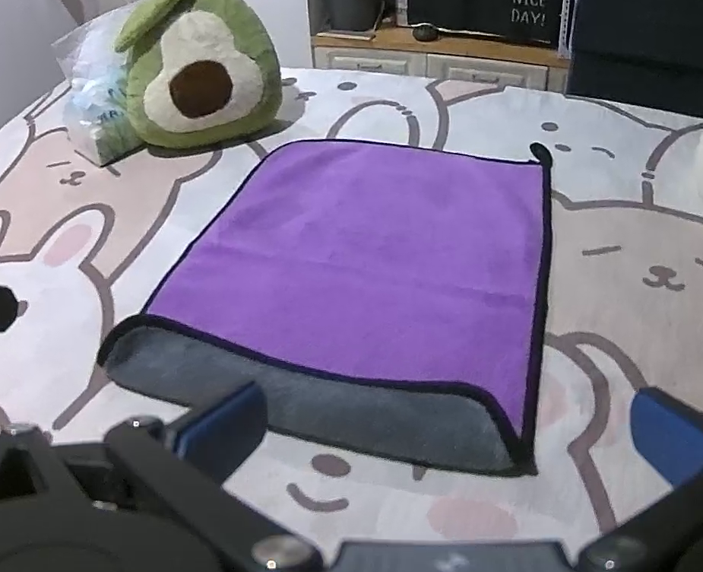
[request] Find the depth of pixel (368, 504). Give it in cm.
[reply] 30.5 cm
[request] How far into the scene is pixel (329, 309), counting from the camera in cm?
[reply] 41.3 cm
[request] how far between pixel (368, 504) and pixel (552, 80)
Give it in cm.
[reply] 208.0 cm
[request] From the camera's point of view, is pixel (515, 182) or pixel (552, 80) farther away?
[reply] pixel (552, 80)
[request] Is pixel (553, 188) less than 30 cm out from the lens?
[reply] no
[request] the depth at pixel (544, 292) in cm?
[reply] 40.4 cm
[request] What's the camera's distance to pixel (461, 332) in cm?
[reply] 38.5 cm
